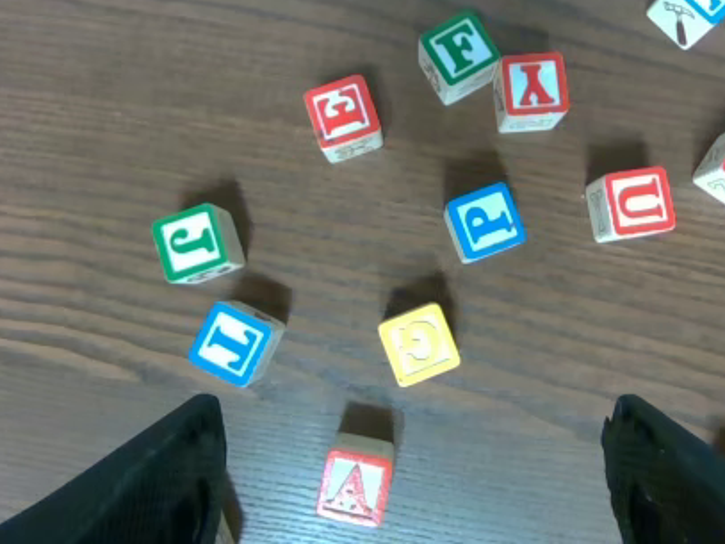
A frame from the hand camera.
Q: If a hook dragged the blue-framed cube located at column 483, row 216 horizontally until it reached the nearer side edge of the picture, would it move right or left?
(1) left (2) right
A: (2) right
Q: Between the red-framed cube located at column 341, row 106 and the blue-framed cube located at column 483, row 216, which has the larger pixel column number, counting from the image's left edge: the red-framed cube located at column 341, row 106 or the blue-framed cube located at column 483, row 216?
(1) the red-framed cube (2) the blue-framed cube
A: (2) the blue-framed cube
